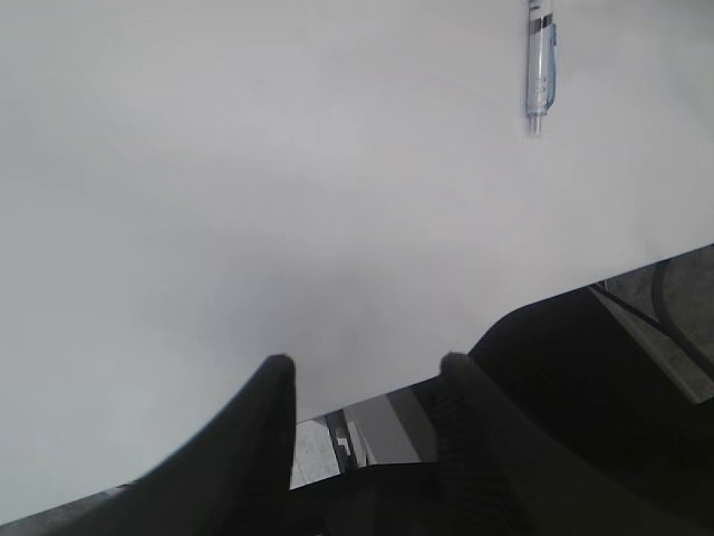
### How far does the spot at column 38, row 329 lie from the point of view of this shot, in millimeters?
I'd say 288 mm.

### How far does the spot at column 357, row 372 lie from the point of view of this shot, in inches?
It's roughly 12.5 in from the lens.

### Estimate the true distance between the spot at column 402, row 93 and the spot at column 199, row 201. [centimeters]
Roughly 12.3 cm.

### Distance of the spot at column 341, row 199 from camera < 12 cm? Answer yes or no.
no

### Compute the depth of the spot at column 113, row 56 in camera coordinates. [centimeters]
I'd say 27.4 cm.

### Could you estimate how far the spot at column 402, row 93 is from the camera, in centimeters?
29.7 cm, roughly.

